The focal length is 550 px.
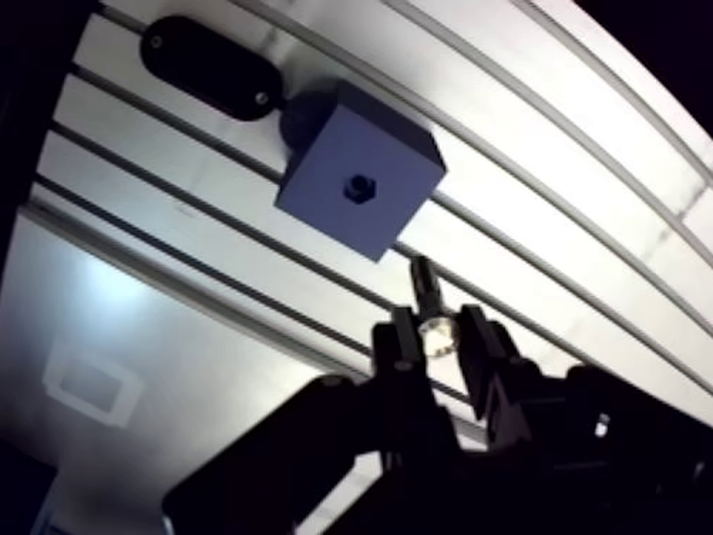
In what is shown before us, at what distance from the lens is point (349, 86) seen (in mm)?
340

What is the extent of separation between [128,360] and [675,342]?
1.719 ft

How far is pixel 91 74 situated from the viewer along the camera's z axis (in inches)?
13.61

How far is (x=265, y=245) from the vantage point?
41.7 cm

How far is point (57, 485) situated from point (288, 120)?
1.848 ft

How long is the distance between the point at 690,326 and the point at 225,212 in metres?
0.441

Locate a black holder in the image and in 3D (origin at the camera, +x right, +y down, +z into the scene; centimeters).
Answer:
(208, 67), at (-9.6, -13.1, 33.2)

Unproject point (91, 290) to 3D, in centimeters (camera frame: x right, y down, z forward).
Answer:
(-22.4, 2.0, 42.5)

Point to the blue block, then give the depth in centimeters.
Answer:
(356, 171), 31.0 centimeters

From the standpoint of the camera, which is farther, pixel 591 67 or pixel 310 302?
pixel 310 302

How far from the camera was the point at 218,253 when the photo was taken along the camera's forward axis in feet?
1.379

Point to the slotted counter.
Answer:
(567, 214)

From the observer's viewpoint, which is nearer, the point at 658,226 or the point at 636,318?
the point at 658,226

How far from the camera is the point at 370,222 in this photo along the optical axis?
328 millimetres

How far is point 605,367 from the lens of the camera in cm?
48.5

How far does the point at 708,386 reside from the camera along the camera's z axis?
51.4cm

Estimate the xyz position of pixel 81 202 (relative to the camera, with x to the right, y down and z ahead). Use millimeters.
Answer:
(-222, -53, 401)

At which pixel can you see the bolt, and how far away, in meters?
[426,282], 0.192 meters

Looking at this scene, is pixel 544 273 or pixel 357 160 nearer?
pixel 357 160

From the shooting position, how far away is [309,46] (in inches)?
13.27

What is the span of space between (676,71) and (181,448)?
58.0 centimetres
